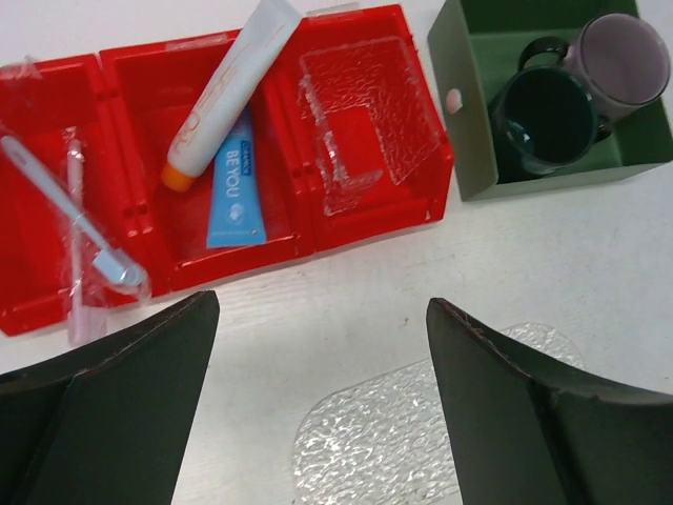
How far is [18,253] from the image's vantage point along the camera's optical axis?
32.4cm

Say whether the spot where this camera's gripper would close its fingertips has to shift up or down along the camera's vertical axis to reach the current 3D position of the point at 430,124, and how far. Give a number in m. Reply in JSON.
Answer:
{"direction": "up", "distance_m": 0.118}

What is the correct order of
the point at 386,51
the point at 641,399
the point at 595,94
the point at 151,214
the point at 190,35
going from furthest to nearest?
the point at 190,35 > the point at 595,94 > the point at 386,51 > the point at 151,214 > the point at 641,399

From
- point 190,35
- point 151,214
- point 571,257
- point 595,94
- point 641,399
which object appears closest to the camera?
point 641,399

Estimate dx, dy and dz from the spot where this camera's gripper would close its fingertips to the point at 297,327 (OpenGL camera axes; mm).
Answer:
(-28, -45, -216)

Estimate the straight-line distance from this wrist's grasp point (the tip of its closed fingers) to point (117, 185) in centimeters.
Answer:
21.0

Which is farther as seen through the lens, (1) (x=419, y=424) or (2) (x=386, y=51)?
(1) (x=419, y=424)

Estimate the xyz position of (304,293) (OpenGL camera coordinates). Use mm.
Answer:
(-27, -32, -371)

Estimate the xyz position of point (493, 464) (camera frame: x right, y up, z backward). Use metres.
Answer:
(0.033, -0.043, -0.085)

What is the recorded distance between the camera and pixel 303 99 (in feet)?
1.021

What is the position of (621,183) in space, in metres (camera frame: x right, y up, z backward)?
(0.309, 0.079, -0.439)

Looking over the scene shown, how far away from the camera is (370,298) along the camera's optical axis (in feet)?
1.245

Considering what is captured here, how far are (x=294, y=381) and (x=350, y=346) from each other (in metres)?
0.057

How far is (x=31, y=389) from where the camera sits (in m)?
0.063

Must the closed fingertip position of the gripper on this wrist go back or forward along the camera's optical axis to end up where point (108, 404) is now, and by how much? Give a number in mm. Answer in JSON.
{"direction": "back", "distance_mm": 69}

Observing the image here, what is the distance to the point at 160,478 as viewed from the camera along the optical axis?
4.11 inches

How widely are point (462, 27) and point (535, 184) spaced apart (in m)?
0.153

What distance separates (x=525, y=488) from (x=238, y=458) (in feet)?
1.043

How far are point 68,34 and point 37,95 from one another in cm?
10.8

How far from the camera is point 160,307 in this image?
0.351 meters

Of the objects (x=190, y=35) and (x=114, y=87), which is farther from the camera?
(x=190, y=35)

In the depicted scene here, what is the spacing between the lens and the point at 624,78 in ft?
1.235

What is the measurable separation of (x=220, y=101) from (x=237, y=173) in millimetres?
55

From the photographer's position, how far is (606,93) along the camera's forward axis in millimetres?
347

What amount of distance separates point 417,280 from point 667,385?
0.280 metres

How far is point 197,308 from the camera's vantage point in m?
0.129

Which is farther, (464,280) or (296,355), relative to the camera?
(464,280)
